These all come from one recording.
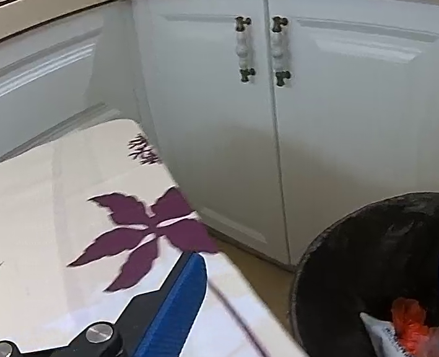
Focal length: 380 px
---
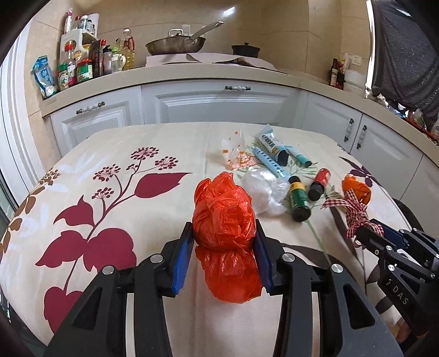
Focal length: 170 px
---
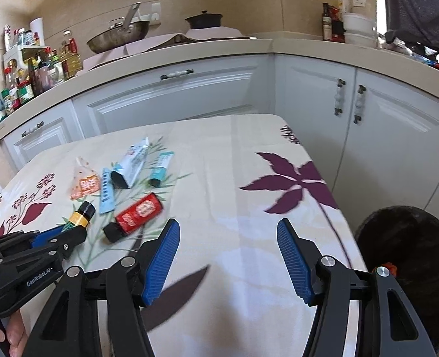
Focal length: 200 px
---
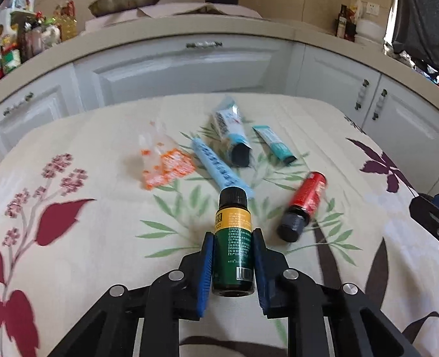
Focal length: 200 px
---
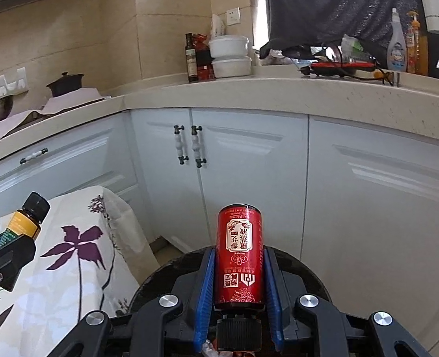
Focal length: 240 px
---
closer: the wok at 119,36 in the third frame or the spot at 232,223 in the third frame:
spot at 232,223 in the third frame
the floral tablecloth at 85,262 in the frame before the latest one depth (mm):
121
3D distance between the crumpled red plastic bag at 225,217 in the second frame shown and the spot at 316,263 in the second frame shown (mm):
120
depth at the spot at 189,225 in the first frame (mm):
278
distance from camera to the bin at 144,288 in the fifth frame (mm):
316
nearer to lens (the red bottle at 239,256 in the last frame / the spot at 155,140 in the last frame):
red bottle at 239,256 in the last frame
